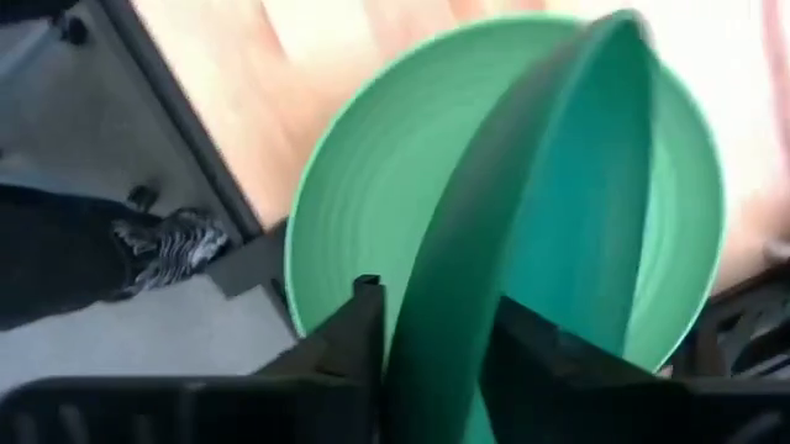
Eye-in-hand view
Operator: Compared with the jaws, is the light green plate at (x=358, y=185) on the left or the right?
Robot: left
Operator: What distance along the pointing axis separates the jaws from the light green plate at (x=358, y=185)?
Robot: 119 millimeters
